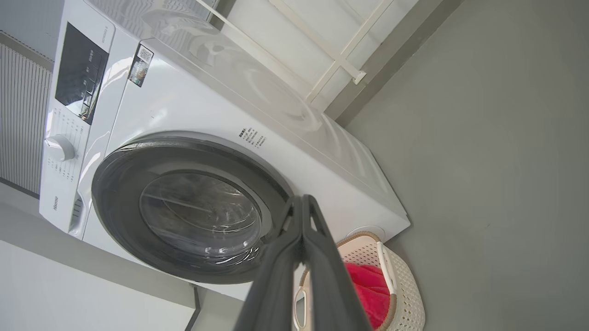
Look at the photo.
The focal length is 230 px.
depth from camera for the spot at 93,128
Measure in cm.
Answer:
44.0
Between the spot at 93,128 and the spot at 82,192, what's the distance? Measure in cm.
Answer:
19.1
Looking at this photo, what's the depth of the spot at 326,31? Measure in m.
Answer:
1.220
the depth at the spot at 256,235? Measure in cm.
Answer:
63.1
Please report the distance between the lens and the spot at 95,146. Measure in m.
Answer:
0.461
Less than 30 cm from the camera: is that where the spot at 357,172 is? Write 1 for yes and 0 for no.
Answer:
0
